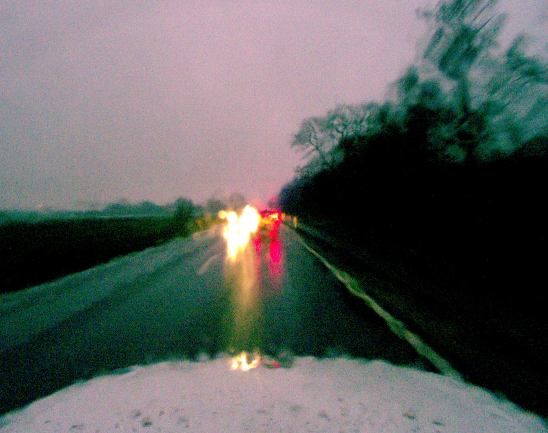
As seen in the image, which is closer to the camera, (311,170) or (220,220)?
(311,170)

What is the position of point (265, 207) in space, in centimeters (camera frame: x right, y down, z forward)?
(-51, -57, 2412)

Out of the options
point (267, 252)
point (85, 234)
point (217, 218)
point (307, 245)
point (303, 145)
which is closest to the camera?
point (307, 245)

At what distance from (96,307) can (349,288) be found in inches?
183

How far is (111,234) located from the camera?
43019 millimetres

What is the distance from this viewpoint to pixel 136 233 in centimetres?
4285

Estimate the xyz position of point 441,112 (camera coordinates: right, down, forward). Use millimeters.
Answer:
(8925, -5453, 21299)

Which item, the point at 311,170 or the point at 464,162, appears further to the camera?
the point at 311,170

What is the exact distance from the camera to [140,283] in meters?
8.50

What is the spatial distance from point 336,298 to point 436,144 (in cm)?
1369

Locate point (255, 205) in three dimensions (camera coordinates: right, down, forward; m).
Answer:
(-1.13, -0.63, 23.99)

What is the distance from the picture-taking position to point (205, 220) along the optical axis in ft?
121

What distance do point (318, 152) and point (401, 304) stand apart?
114 ft

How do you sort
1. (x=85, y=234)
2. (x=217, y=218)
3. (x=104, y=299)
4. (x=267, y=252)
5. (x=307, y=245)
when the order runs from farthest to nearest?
(x=217, y=218), (x=85, y=234), (x=267, y=252), (x=307, y=245), (x=104, y=299)

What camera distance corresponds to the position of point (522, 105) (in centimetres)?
1726

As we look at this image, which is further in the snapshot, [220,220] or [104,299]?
[220,220]

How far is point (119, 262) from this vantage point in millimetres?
12972

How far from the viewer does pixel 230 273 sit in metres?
9.34

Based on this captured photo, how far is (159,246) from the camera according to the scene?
1844 cm

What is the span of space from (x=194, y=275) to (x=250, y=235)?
1460 cm

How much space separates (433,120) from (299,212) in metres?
20.8

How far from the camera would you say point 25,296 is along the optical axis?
816 cm

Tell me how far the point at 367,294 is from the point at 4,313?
626 centimetres
